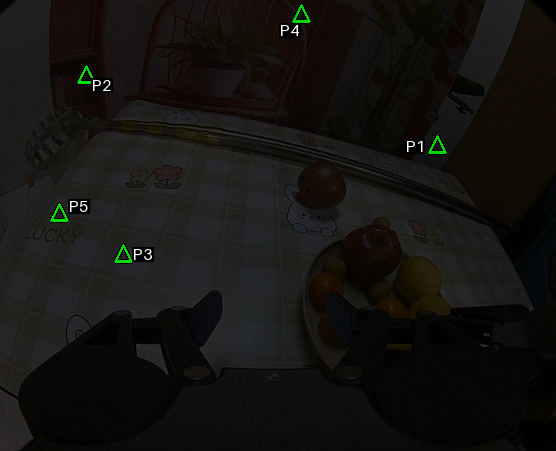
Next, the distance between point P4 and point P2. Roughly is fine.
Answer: 59 centimetres
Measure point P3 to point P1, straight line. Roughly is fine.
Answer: Looks like 137 centimetres.
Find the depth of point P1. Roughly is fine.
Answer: That's 107 centimetres.
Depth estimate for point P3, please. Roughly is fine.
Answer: Somewhere near 24 centimetres.
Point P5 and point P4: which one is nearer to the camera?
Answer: Point P5 is nearer.
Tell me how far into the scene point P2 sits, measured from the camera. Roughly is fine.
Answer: Maybe 47 centimetres.
